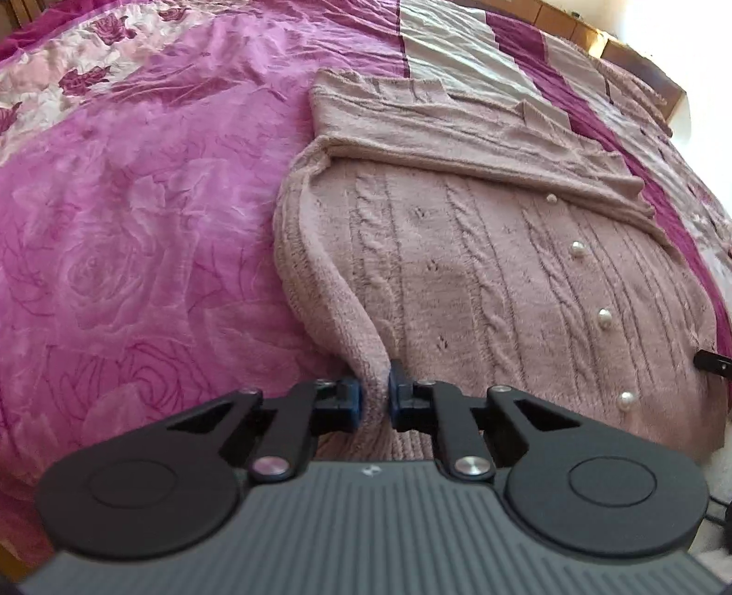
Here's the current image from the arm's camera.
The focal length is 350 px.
What's the distance from my viewpoint to the surface at [347, 353] (inches)? Number only.
Answer: 5.4
For this image, determine the depth of the surface at [411, 52]. Report lengths in inches. Number only.
Answer: 20.3
Distance to the surface at [187, 230] exceeds distance to the surface at [128, 299] by how much (inches)? Number only.
Answer: 1.1
What's the depth of the surface at [612, 404] in this frame (inches)? Number only.
Answer: 6.9
Depth check: which is nearer the camera, the surface at [255, 226] or the surface at [649, 176]?
Answer: surface at [255, 226]
I'm wondering how far the surface at [128, 299] is from the surface at [187, 230]. Report lengths in inches. Number only.
Answer: 2.2
Measure the straight-line distance from the surface at [612, 404] to the surface at [347, 353]. Report lengths in inches. Number only.
Answer: 7.1
